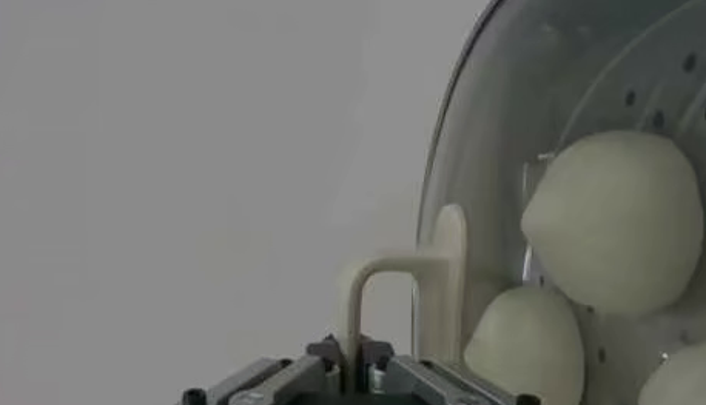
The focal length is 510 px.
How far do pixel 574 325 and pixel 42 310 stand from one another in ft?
1.506

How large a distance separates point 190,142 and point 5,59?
19.0 cm

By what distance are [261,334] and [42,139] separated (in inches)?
11.03

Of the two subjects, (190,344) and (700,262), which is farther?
(190,344)

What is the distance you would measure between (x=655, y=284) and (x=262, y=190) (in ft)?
1.148

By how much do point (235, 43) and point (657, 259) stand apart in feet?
1.308

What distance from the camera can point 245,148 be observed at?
19.16 inches

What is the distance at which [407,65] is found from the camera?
1.642 ft

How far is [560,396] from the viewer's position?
261 mm

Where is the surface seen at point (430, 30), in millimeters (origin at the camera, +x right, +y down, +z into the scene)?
(75, -167, 503)

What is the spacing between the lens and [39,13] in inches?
18.31

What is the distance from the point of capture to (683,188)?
211 mm

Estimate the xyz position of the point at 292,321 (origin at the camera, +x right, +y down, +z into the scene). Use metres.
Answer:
(-0.060, 0.116, 0.491)

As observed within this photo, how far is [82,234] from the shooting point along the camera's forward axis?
1.543 ft

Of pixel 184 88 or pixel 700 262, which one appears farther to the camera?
pixel 184 88

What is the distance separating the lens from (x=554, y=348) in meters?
0.267

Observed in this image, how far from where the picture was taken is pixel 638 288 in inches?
8.64

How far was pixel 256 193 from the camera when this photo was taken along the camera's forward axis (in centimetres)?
48.8

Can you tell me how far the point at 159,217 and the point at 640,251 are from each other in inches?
15.87

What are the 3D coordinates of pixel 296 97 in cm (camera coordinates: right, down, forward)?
(-5.5, -10.1, 49.1)

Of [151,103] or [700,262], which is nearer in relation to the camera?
[700,262]
